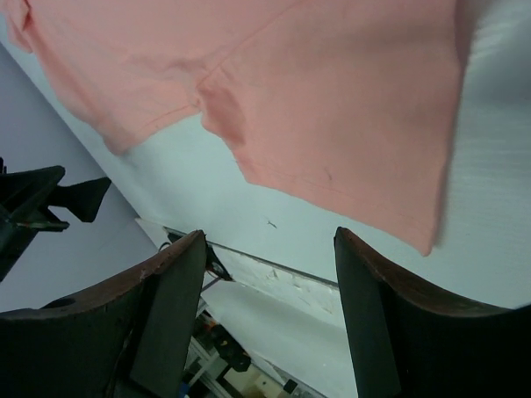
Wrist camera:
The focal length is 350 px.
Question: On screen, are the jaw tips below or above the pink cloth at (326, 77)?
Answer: below

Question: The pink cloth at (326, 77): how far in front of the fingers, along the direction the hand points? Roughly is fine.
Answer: 9 cm

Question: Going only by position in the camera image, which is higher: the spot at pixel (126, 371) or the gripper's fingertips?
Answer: the gripper's fingertips

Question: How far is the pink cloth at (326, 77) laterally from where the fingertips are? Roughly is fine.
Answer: right: 3 cm

